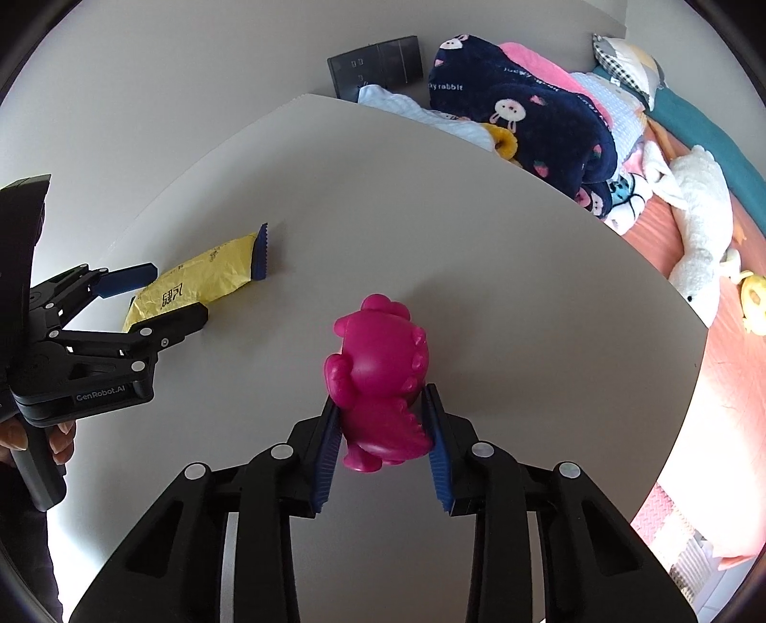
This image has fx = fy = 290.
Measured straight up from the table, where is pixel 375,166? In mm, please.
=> 0mm
